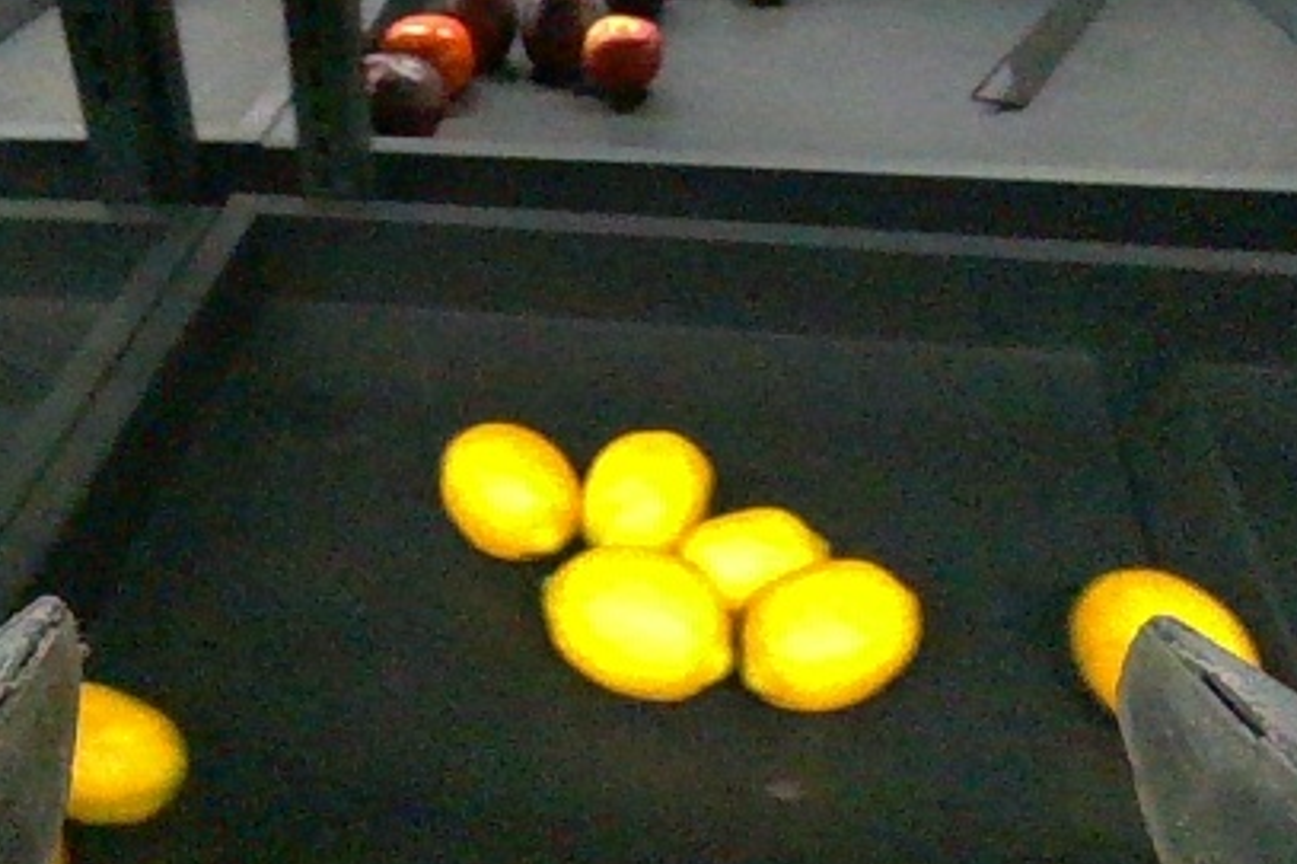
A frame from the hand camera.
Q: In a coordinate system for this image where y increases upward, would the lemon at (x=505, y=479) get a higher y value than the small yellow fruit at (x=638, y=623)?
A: Yes.
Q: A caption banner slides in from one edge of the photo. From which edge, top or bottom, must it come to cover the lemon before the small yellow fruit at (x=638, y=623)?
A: Top.
